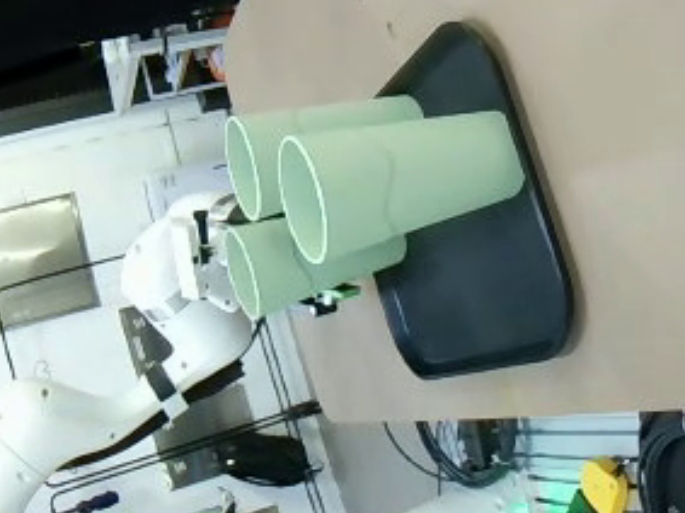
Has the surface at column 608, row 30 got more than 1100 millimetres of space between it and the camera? no
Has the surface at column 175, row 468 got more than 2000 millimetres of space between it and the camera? yes
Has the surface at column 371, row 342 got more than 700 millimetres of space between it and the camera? yes
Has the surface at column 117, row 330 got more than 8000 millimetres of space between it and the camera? no
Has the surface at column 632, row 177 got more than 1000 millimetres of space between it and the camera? no
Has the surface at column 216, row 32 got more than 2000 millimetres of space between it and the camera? yes
